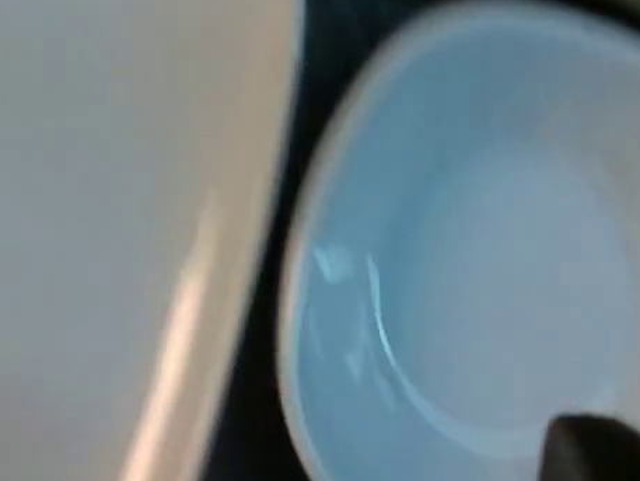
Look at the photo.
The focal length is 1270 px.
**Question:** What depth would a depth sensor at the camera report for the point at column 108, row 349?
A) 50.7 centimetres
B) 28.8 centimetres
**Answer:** B

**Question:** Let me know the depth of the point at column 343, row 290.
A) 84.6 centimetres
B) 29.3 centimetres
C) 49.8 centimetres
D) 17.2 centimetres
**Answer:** B

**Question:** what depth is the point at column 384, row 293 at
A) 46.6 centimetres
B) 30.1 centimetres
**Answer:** B

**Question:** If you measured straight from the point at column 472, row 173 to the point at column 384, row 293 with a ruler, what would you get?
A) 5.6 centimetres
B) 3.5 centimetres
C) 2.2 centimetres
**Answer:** B

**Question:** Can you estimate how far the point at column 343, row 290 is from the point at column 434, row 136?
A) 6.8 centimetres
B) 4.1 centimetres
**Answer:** B

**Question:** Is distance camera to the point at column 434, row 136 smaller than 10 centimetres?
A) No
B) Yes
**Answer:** A

